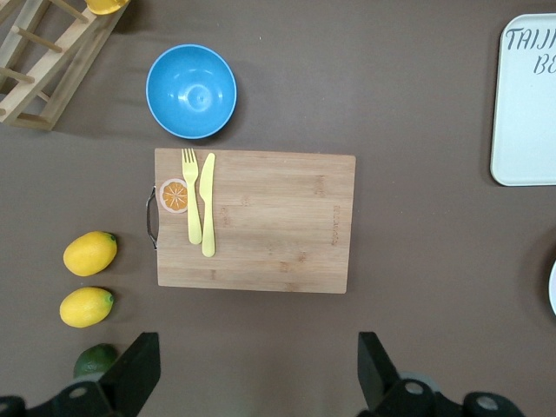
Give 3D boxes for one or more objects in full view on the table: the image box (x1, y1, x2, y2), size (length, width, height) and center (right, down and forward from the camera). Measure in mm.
1. blue bowl: [146, 44, 237, 139], [132, 130, 49], [-130, -177, 527] mm
2. yellow lemon: [63, 231, 117, 276], [77, 62, 55], [-305, 71, 563] mm
3. yellow lemon: [60, 287, 114, 328], [71, 60, 58], [-320, 163, 575] mm

